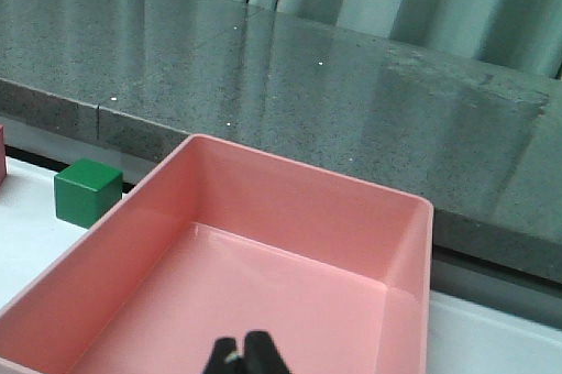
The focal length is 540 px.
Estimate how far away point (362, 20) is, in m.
1.067
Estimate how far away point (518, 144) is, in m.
0.687
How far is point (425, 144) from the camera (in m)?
0.636
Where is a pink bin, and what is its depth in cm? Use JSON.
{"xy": [238, 240], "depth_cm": 56.6}
